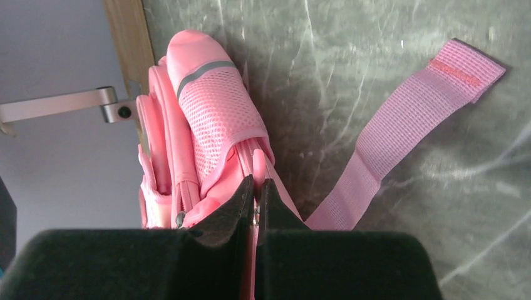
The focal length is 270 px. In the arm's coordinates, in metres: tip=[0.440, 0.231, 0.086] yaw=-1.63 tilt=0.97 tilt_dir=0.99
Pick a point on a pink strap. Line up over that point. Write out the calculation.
Pink strap: at (401, 124)
Going straight down, the gripper lands at: (343, 148)
Offset right in the picture ≈ 0.042 m
Offset up in the picture ≈ 0.033 m
Picture right, in the arm's axes = (cos(yaw), sin(yaw)) = (cos(-1.63), sin(-1.63)) = (-0.059, -0.998)
Picture up, in the arm's axes = (-sin(yaw), cos(yaw)) = (0.998, -0.059)
Move = offset right · picture right + offset up · picture up = 0.042 · (-0.059, -0.998) + 0.033 · (0.998, -0.059) = (0.030, -0.044) m
New position = tip + move = (0.440, 0.231) + (0.030, -0.044) = (0.470, 0.187) m
Length of the move = √(0.030² + (-0.044)²) = 0.053 m
Lined up already (within 0.02 m)? 0.053 ≥ 0.02, so no
